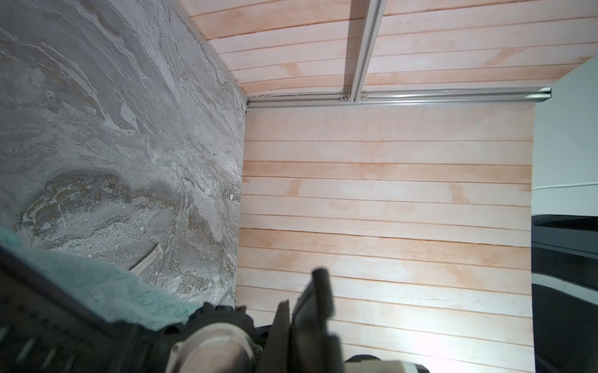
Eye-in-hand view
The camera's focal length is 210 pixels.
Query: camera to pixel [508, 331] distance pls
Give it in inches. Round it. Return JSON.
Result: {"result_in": 25}
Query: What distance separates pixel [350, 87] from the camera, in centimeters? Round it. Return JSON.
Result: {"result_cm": 68}
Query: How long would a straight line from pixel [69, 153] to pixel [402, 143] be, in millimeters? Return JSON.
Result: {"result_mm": 777}
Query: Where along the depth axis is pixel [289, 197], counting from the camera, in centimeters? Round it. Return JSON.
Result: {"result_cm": 75}
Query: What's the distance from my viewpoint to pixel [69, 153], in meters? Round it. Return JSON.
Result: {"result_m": 0.23}
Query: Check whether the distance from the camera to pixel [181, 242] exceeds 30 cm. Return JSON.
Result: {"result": true}
